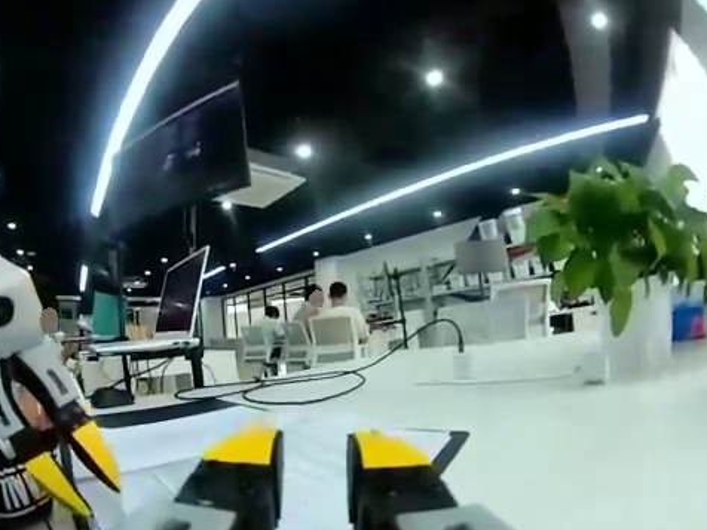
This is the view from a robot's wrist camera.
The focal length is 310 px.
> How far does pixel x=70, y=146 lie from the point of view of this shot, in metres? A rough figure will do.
About 2.05 metres
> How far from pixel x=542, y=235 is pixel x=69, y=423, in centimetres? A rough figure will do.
About 52 centimetres
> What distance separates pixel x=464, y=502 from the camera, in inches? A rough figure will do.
About 6 inches
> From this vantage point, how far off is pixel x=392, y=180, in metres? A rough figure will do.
About 4.51 metres
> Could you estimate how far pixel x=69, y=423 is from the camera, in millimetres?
About 114 millimetres
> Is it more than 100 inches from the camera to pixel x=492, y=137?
Yes
